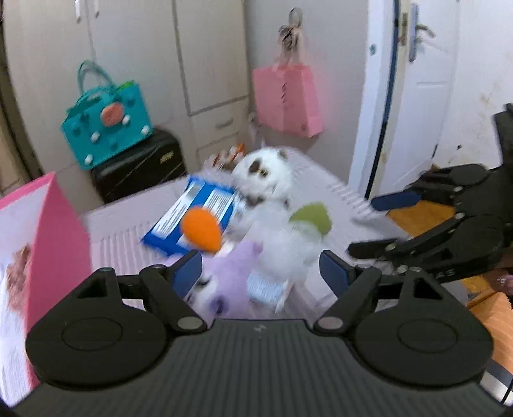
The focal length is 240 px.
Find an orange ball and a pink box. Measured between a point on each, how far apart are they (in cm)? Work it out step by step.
Orange ball: pixel (200, 227), depth: about 22.6 cm
Pink box: pixel (57, 259), depth: about 15.2 cm
Gap across the image: about 12.5 cm
Depth gap = 22.6 - 15.2 = 7.4 cm
Straight-line distance = sqrt(gap across the image^2 + depth gap^2) = sqrt(12.5^2 + 7.4^2) = 14.5 cm
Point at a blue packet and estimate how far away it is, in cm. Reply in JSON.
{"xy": [164, 236], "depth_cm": 24.9}
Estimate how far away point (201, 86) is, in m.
0.955
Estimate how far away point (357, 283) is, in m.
0.082
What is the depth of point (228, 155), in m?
1.206
